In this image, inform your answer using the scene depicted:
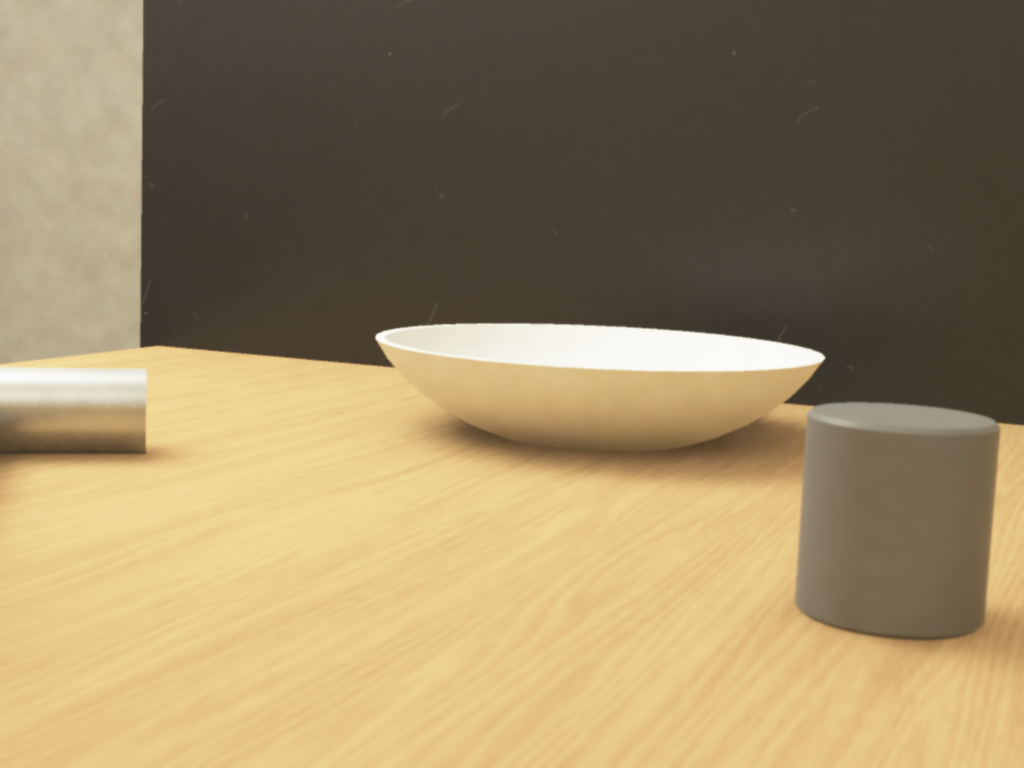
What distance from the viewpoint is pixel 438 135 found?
0.702 metres

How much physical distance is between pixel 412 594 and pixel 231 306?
475 mm

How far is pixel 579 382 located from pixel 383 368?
275 millimetres

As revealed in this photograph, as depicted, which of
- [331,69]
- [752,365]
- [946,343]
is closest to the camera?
[752,365]

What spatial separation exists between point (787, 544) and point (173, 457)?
0.648ft

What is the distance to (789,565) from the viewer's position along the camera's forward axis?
1.139ft

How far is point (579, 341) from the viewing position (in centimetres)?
60.9

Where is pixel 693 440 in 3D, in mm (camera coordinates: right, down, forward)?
(63, 20, 499)

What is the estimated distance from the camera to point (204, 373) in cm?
67.0

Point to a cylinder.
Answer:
(896, 519)

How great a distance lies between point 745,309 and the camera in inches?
25.59

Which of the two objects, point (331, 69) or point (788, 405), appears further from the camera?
point (331, 69)

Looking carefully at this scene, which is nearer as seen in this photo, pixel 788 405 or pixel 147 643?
pixel 147 643

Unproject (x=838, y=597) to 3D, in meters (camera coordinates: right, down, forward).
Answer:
(0.066, 0.043, 0.293)

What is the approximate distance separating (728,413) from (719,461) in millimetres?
18

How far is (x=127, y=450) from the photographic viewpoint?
1.489 feet

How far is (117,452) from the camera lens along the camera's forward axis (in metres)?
0.455

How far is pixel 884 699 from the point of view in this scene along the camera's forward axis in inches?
9.96
